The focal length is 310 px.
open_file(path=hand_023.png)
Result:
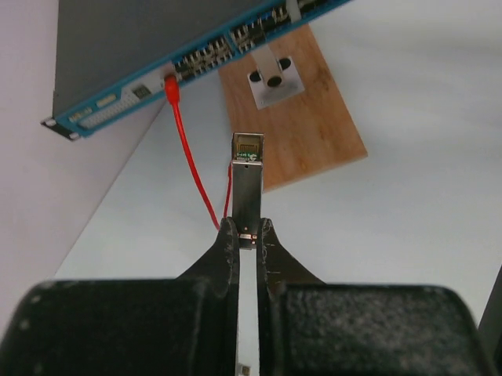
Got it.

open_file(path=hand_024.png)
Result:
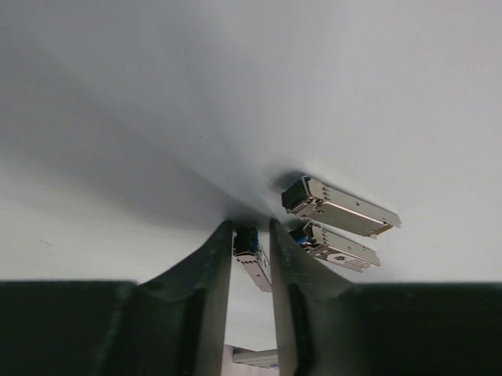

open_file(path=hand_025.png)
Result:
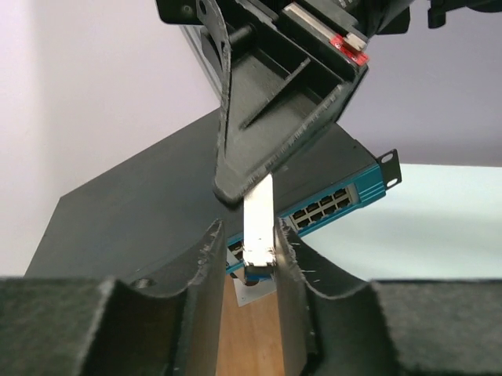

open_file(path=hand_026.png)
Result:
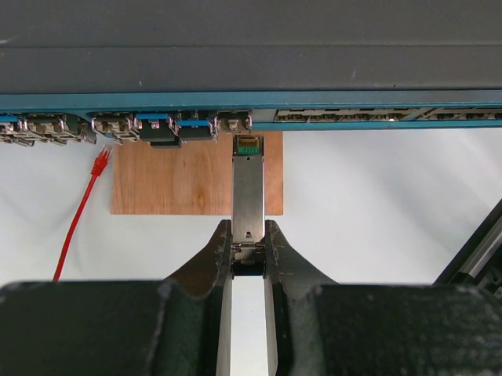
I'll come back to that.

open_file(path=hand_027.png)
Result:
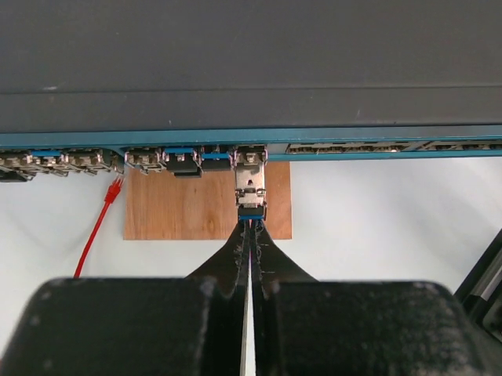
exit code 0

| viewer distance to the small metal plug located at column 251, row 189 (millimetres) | 134 |
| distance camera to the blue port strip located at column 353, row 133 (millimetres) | 118 |
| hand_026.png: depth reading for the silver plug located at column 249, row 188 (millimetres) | 130 |
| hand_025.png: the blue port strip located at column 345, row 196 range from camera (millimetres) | 282 |
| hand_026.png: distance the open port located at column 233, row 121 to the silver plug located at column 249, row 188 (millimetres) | 31 |
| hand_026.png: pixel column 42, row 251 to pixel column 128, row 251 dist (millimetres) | 105 |
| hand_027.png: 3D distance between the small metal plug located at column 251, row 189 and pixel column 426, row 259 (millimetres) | 397 |
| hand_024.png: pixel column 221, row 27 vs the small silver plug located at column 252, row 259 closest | pixel column 221, row 27 |
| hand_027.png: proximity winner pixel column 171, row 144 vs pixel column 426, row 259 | pixel column 171, row 144 |
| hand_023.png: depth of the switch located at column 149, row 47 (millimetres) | 310 |
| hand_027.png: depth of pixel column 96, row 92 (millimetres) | 117 |
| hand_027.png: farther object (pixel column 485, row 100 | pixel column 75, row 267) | pixel column 75, row 267 |
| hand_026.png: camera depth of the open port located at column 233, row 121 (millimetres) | 111 |
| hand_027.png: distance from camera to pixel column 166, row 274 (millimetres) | 396 |
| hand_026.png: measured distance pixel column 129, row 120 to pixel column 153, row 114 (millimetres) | 9 |
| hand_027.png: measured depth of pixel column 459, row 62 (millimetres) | 124 |
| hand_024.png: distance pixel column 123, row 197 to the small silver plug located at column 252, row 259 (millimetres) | 63 |
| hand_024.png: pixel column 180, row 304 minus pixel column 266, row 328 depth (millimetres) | -274 |
